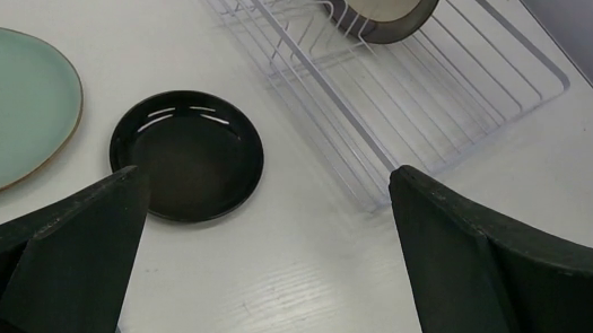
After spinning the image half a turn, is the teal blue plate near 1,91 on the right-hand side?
Yes.
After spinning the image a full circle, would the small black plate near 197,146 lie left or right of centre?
Left.
